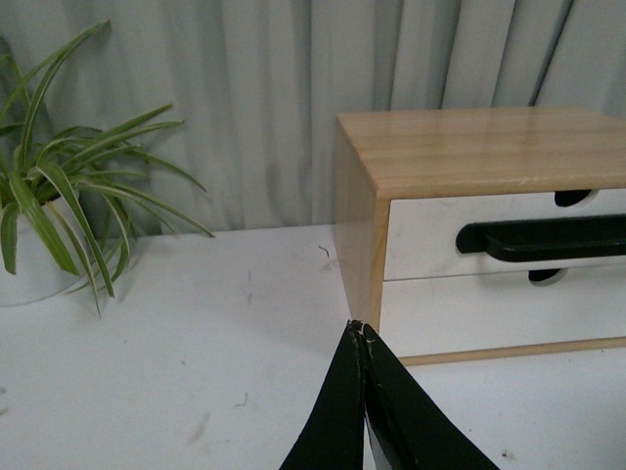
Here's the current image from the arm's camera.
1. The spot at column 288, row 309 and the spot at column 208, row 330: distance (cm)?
approx. 10.0 centimetres
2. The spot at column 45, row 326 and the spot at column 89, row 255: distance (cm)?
approx. 10.5 centimetres
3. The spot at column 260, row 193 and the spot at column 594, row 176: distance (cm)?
approx. 45.1 centimetres
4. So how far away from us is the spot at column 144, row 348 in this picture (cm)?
approx. 44.4 centimetres
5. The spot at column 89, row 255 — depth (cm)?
approx. 53.2 centimetres
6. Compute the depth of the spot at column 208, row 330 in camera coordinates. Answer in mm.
approx. 468 millimetres
